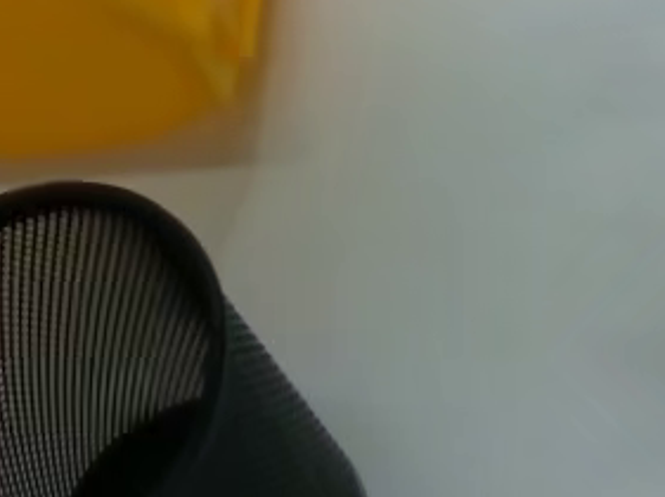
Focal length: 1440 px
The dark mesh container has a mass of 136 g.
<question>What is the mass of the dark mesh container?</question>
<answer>136 g.</answer>
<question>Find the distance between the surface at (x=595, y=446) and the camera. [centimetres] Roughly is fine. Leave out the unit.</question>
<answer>33</answer>
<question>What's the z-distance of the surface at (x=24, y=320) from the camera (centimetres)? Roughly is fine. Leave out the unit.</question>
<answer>31</answer>
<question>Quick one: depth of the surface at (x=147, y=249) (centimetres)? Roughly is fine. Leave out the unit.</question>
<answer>28</answer>
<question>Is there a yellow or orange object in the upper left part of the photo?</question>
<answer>Yes, part of a yellow-orange object is visible there.</answer>
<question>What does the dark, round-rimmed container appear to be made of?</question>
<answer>It appears to be made of metal mesh.</answer>
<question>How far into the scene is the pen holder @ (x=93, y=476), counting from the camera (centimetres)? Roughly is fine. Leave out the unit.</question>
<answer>35</answer>
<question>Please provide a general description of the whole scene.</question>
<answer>A dark mesh container with a round rim occupies the lower left of the view, and part of a blurry yellow-orange object is visible in the upper left. Both are set against a plain, pale grey surface that fills the rest of the photo.</answer>
